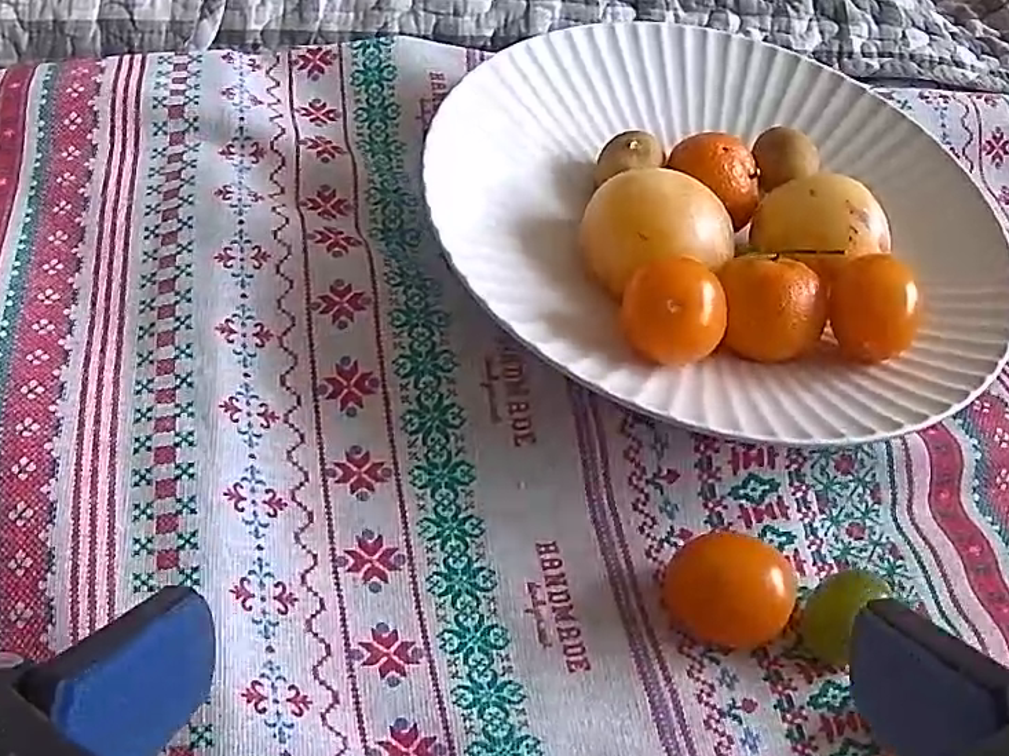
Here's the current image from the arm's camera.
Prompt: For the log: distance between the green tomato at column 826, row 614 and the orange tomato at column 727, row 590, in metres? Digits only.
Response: 0.03

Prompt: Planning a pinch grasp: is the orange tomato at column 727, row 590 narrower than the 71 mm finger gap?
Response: Yep.

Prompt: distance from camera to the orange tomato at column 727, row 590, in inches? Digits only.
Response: 10

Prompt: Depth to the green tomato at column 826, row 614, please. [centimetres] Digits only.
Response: 27

